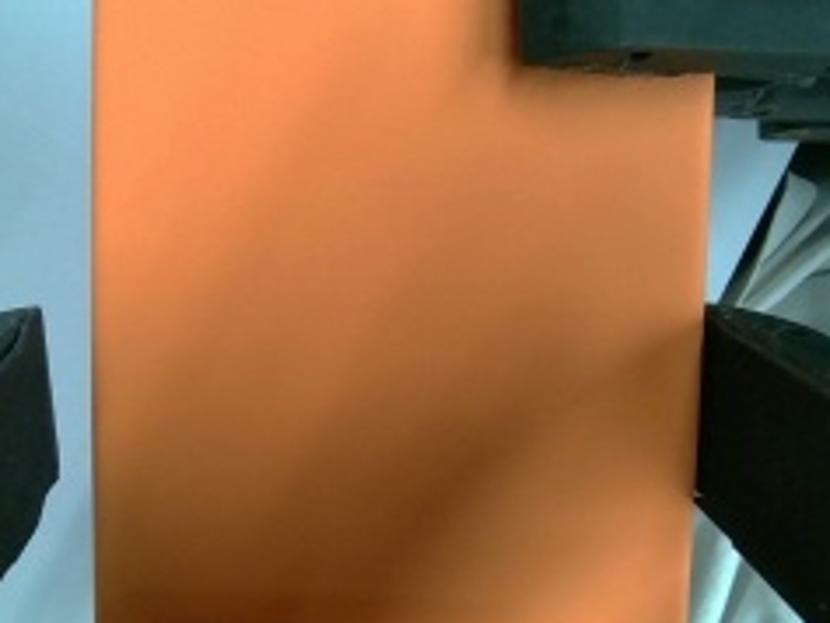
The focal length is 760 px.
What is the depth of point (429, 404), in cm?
8.1
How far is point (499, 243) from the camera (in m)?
0.080
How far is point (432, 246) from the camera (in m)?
0.080
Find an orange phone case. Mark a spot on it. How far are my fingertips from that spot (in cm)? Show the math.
Where the fingertips would meet: pixel (386, 360), depth ≈ 11.2 cm
Orange phone case: pixel (397, 215), depth ≈ 8.0 cm
Forward = object depth - fingertip depth = 8.0 - 11.2 = -3.2 cm
Right of the fingertips ≈ -0.2 cm
Down from the fingertips ≈ -1.6 cm
Distance = sqrt(forward^2 + right^2 + down^2) = sqrt((-3.2)^2 + (-0.2)^2 + (-1.6)^2) = 3.6 cm
